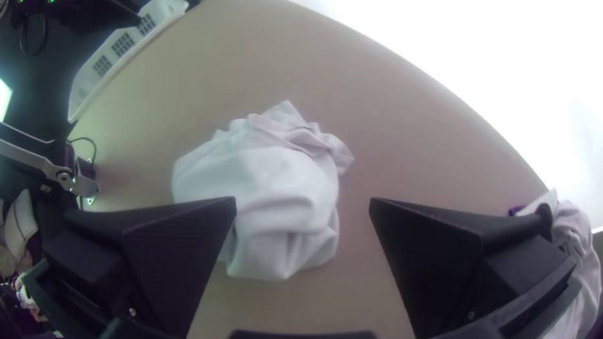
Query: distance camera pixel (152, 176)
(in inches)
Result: 14.1 in
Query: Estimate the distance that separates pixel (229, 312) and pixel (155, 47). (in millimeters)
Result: 656 mm
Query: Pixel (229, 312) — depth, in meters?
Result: 0.284 m
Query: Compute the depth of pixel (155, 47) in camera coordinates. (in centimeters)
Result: 47.4 cm
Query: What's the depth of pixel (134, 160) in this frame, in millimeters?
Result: 373 mm
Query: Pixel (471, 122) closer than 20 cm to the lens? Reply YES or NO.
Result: NO
